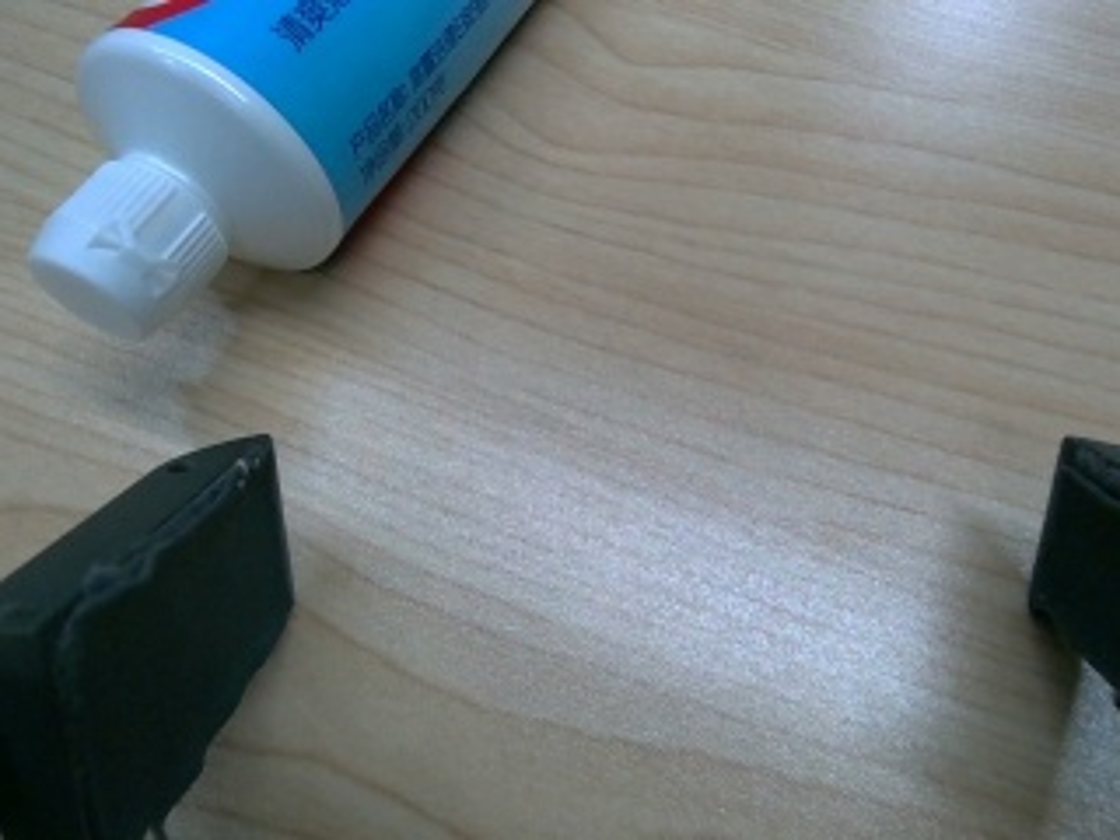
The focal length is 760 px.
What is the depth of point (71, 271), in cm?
8.9
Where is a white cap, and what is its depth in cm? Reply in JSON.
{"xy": [131, 243], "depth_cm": 9.1}
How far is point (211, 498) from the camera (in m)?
0.070
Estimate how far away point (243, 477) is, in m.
0.075
